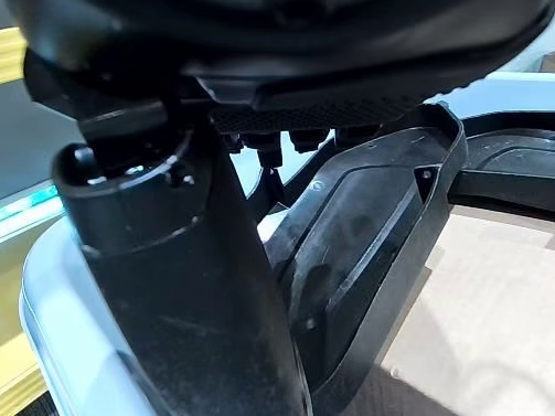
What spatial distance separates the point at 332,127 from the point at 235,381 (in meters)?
0.060

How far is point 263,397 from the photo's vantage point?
0.253ft

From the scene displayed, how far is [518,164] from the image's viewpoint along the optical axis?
0.257 metres

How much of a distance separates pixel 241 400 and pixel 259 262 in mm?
33

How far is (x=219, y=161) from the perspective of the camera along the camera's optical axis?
6.2 centimetres

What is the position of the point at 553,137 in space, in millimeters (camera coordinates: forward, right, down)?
(274, 224, -57)

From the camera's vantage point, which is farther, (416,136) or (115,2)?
(416,136)

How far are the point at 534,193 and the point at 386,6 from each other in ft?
0.804

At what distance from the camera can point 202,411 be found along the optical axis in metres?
0.076

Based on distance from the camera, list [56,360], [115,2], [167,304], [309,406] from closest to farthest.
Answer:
[115,2] < [167,304] < [309,406] < [56,360]

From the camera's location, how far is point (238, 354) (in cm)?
7.1

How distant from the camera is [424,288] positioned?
0.215 metres

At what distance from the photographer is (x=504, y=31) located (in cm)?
4.9

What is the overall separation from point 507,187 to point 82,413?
27.6 centimetres

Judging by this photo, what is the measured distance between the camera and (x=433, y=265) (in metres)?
0.230

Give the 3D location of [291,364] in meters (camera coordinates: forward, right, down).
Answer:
(0.082, 0.004, 0.039)

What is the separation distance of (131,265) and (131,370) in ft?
0.307

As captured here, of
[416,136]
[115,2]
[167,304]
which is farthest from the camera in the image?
[416,136]

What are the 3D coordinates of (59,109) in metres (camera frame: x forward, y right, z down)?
(0.056, -0.037, -0.016)

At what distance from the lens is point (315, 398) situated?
0.476ft

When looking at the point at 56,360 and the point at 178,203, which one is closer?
the point at 178,203

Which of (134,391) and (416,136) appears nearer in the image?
(134,391)

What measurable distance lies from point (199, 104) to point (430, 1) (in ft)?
0.127
